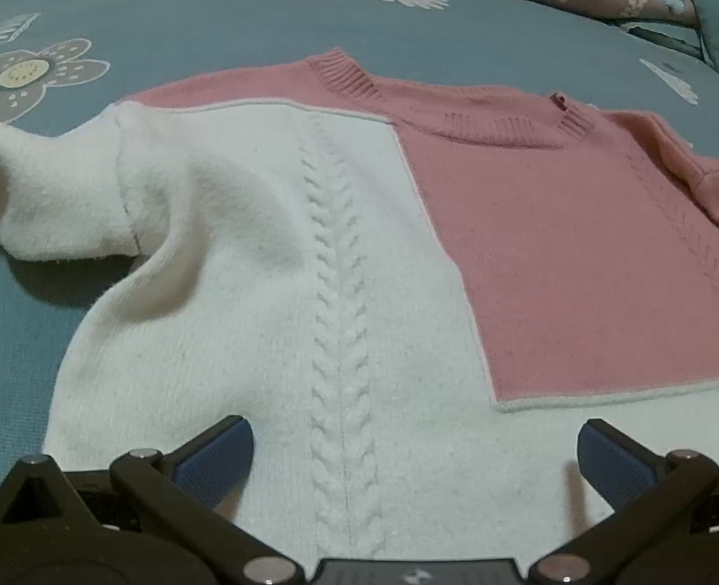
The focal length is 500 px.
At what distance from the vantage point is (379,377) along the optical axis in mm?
169

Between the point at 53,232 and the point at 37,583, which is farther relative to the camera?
the point at 53,232

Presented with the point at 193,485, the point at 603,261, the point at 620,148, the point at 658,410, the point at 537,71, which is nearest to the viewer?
the point at 193,485

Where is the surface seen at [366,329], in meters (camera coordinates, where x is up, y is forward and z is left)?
(-0.014, 0.183, -0.002)

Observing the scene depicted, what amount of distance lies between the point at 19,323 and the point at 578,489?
218 mm

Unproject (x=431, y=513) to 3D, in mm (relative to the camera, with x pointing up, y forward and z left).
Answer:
(-66, 138, -20)

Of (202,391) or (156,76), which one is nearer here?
(202,391)

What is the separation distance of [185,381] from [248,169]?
11.6cm

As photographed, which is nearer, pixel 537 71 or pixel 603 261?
pixel 603 261

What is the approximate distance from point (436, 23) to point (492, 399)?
0.489 metres

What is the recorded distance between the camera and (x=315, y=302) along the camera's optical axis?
0.189 m

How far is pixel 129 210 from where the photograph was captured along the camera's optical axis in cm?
16.8

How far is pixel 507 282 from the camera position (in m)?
0.213

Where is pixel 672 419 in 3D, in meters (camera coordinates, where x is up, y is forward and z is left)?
(-0.052, 0.169, -0.126)

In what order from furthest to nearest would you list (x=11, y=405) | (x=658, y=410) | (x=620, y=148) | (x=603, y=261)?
(x=620, y=148)
(x=603, y=261)
(x=658, y=410)
(x=11, y=405)

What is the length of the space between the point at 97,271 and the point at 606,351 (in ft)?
0.710

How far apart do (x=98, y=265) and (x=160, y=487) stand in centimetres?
13.8

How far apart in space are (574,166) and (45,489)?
32.6cm

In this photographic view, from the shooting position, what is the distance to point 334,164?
0.802 ft

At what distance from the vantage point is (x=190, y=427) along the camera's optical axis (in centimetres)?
14.6

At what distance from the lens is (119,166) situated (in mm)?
174

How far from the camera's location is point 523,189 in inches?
10.68

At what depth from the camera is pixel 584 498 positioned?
0.144m
